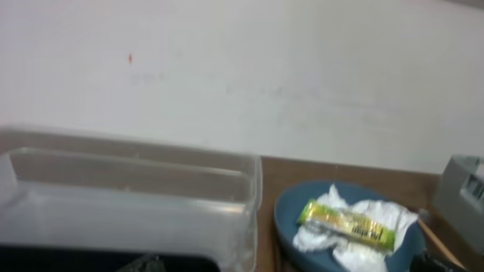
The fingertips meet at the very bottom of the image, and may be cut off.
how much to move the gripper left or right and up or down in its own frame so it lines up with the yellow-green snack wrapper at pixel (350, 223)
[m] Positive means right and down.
+0.091, +0.192

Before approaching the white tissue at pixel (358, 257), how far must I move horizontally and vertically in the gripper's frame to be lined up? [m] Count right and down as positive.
+0.093, +0.205

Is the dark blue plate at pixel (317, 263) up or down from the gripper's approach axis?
down

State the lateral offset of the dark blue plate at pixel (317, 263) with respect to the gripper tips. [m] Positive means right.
+0.035

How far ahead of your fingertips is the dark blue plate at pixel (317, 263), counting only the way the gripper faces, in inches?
7.0

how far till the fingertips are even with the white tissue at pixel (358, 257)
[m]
0.218

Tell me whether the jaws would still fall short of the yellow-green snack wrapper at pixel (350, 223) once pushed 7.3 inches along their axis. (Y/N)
Y

